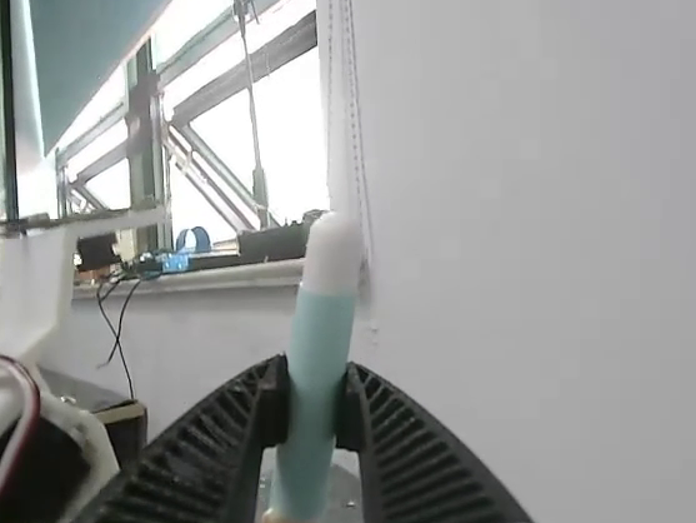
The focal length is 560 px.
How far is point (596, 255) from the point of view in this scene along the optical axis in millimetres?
413

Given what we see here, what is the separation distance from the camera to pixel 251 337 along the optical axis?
0.767 m

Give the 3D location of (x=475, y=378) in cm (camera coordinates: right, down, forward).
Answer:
(11.3, 10.3, 49.8)

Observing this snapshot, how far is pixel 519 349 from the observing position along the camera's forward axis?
46.4 centimetres

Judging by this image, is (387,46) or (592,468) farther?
(387,46)

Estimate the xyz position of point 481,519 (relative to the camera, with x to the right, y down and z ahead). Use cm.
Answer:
(1.9, 3.7, 8.1)

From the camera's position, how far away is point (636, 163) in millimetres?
389

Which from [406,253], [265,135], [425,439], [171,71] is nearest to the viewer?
[425,439]

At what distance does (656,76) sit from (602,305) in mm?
161

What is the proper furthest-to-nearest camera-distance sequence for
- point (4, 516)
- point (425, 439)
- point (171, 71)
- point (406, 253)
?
point (171, 71), point (406, 253), point (4, 516), point (425, 439)

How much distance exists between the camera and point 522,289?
1.503 ft

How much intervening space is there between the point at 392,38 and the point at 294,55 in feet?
1.192

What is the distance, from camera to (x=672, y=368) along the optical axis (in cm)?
37.8

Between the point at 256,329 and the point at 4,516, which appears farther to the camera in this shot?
the point at 256,329

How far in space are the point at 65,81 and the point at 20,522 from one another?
162.6 cm

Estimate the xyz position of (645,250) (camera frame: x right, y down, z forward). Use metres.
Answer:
(0.204, -0.007, 0.387)

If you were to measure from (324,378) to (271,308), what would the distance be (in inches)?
24.37

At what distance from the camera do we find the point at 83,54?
1392mm

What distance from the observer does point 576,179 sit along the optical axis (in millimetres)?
421

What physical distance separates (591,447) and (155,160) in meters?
1.122

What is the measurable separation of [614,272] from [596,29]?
0.175m

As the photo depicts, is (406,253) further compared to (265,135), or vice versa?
(265,135)

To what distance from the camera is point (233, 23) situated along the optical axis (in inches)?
40.42
